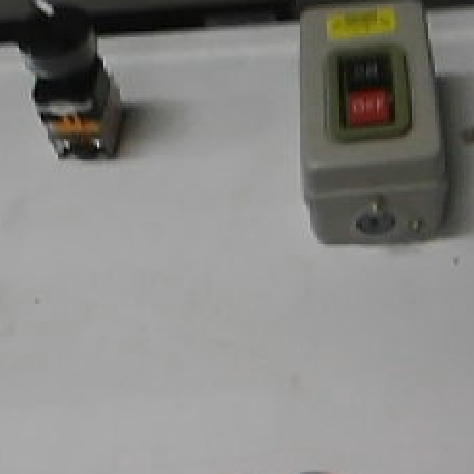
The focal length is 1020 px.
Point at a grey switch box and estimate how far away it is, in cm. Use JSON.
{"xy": [373, 143], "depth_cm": 40.9}
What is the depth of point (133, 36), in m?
0.555
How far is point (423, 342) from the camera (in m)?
0.408
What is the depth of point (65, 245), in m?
0.462
